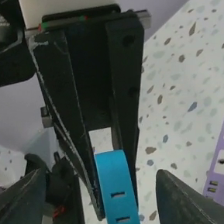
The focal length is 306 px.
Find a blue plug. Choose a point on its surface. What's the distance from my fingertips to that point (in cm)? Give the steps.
Where the fingertips would meet: at (100, 174), depth ≈ 14.9 cm
Blue plug: at (122, 215), depth ≈ 15.1 cm
Forward = object depth − fingertip depth = 15.1 − 14.9 = 0.2 cm
Right of the fingertips ≈ 1.1 cm
Down from the fingertips ≈ 2.1 cm
Straight-line distance = √(forward² + right² + down²) = √(0.2² + 1.1² + 2.1²) = 2.4 cm
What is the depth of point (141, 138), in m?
0.599
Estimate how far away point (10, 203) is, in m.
0.097
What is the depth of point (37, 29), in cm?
18.6
